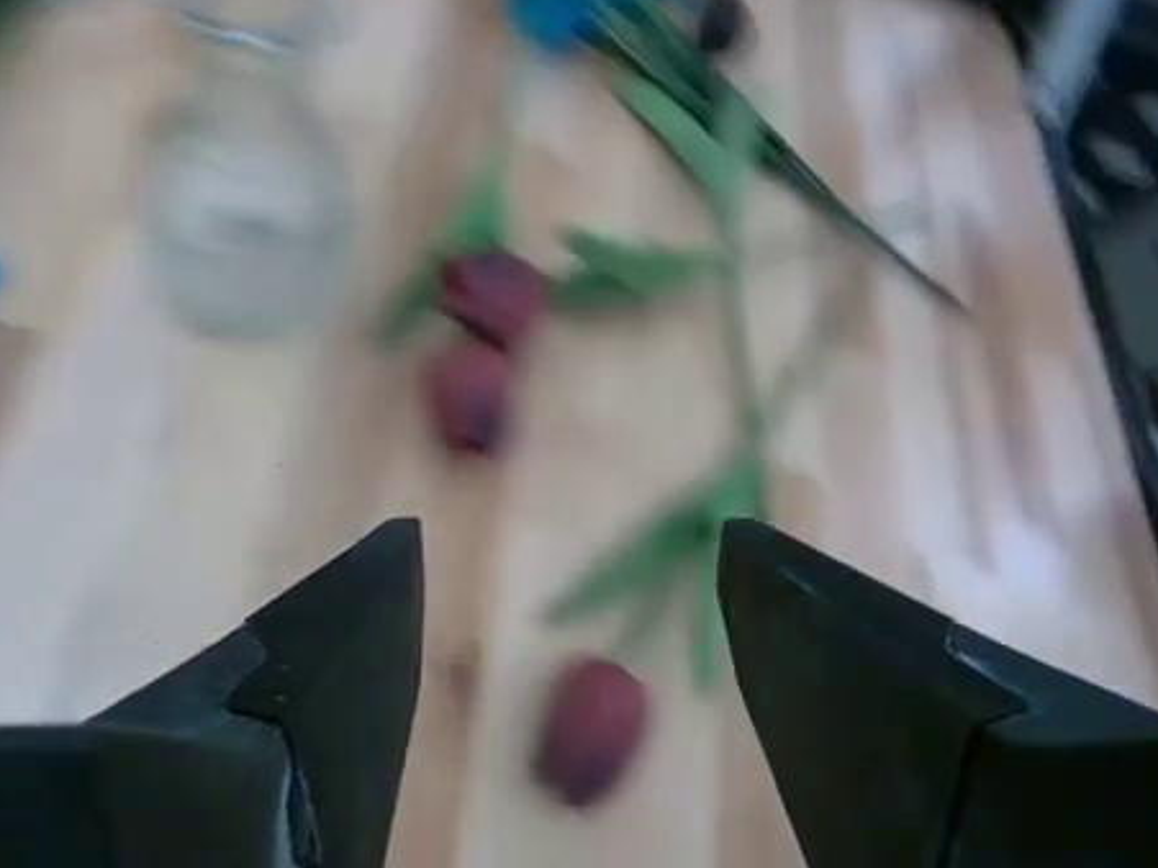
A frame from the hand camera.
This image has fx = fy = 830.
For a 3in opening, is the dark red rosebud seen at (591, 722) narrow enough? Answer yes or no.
yes

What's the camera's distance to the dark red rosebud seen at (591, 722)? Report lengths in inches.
Depth: 10.5in.

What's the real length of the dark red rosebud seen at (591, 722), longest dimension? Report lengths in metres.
It's about 0.045m long.

